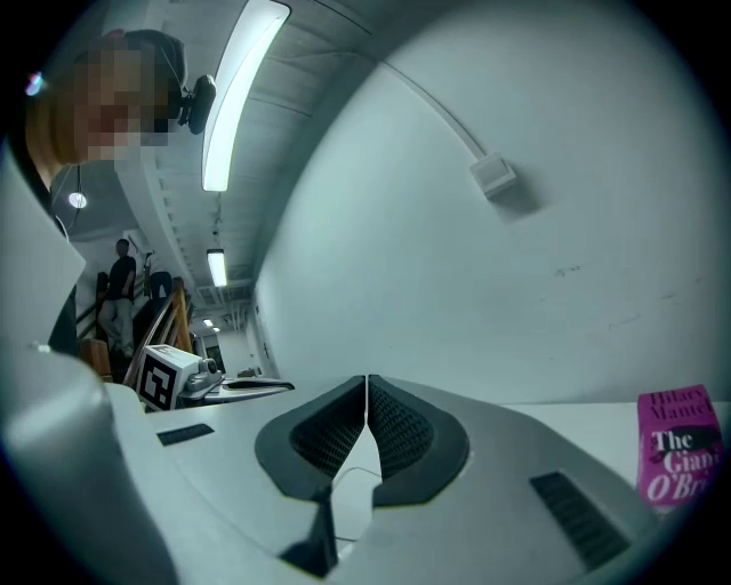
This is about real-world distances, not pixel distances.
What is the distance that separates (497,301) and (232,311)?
15.876ft

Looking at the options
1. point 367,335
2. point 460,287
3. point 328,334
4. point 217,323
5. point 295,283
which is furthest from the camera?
point 217,323

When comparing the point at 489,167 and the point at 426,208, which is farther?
the point at 426,208

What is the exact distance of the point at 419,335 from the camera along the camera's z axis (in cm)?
54.5

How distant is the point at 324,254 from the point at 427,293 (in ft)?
1.955

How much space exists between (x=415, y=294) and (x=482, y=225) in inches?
10.96

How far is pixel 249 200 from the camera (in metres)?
1.443

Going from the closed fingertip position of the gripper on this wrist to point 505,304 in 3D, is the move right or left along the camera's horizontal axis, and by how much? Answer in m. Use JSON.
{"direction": "right", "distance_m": 0.346}

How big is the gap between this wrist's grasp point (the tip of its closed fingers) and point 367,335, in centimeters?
64.2

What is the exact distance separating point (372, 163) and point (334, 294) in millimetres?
621

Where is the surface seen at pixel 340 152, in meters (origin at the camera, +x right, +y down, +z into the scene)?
(-0.120, -0.674, 0.701)

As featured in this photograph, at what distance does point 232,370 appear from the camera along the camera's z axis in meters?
3.577

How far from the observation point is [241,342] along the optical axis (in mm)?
4152

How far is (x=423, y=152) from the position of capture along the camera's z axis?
432 millimetres

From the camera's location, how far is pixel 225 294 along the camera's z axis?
2883mm

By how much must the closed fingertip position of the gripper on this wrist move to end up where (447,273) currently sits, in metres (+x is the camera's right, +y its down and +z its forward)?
(0.234, -0.102, 0.347)

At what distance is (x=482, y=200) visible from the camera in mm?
351

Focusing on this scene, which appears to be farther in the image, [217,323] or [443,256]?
[217,323]

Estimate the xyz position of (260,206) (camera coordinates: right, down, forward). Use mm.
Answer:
(-1133, -921, 1591)

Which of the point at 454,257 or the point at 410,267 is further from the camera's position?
the point at 410,267

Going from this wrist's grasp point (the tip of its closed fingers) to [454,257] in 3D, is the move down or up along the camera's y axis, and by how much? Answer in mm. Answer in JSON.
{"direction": "up", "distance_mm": 144}

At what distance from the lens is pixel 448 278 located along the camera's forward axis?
17.83 inches

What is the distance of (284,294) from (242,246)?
134.3cm

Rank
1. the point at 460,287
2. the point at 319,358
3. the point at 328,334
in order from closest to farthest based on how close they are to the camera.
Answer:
the point at 460,287
the point at 328,334
the point at 319,358

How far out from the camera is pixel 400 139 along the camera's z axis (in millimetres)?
476

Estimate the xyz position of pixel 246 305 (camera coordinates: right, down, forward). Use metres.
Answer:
(-2.861, 0.347, 3.647)

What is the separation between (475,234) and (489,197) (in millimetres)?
99
